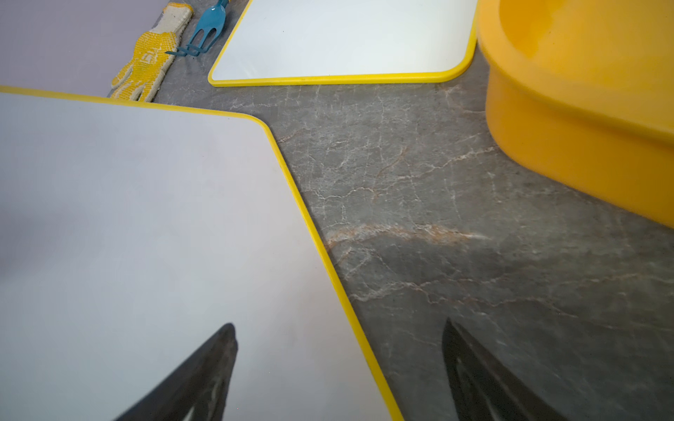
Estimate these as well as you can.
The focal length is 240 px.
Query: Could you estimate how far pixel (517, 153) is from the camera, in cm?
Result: It's 12.2 centimeters away.
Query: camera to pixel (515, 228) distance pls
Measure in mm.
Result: Roughly 129 millimeters from the viewpoint.
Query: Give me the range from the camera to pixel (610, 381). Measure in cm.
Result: Approximately 9.9 centimeters.
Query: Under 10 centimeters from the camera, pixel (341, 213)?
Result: No.
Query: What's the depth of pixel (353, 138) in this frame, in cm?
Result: That's 19.0 centimeters.
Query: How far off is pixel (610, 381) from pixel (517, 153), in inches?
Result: ~3.9 inches
